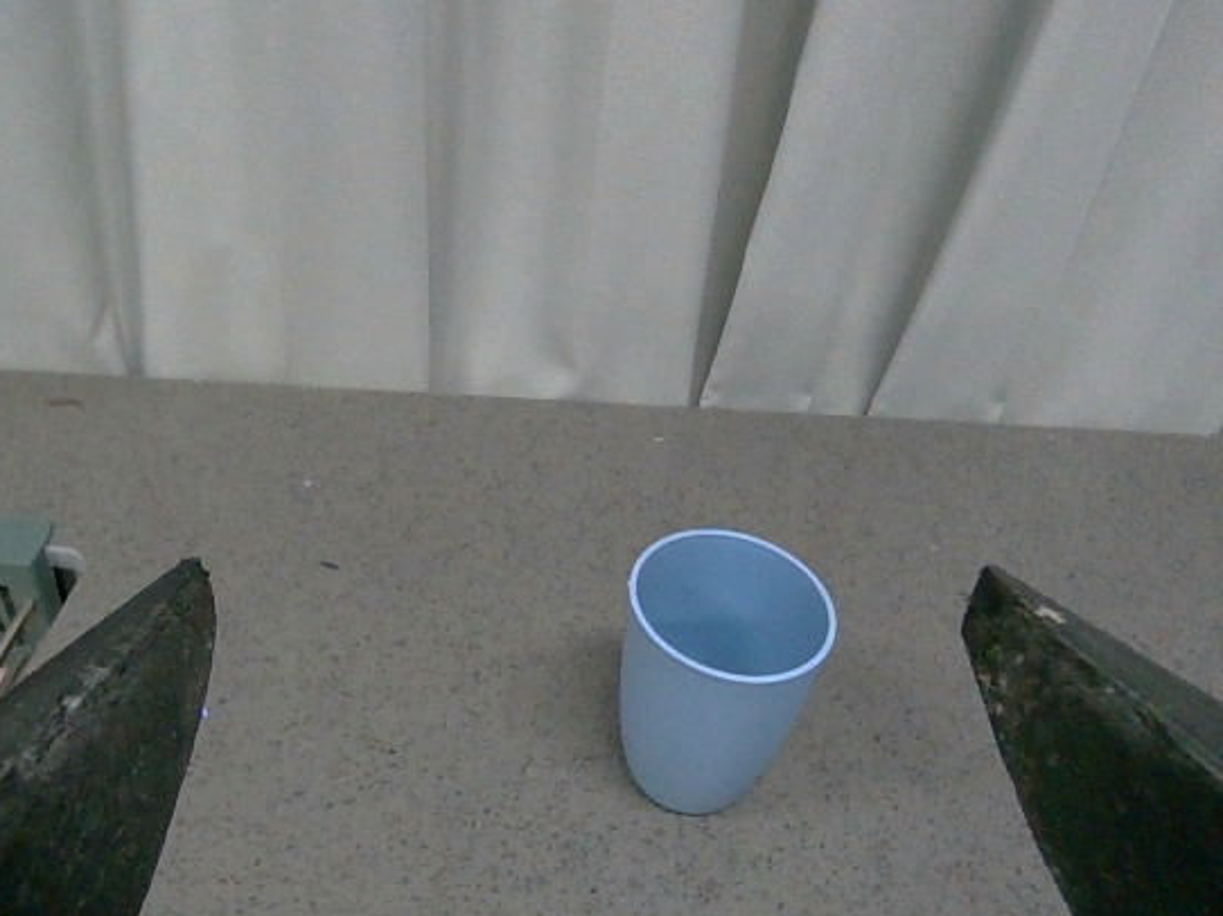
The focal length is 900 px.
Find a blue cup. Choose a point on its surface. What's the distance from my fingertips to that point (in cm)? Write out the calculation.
Where the fingertips would meet: pixel (579, 618), depth: about 10.2 cm
Blue cup: pixel (729, 641), depth: about 39.3 cm
Ahead = object depth - fingertip depth = 39.3 - 10.2 = 29.1 cm
Right of the fingertips: about 9.1 cm
Down from the fingertips: about 7.2 cm
Distance = sqrt(ahead^2 + right^2 + down^2) = sqrt(29.1^2 + 9.1^2 + 7.2^2) = 31.3 cm
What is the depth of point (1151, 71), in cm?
52.5
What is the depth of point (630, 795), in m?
0.391
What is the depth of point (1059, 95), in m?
0.515
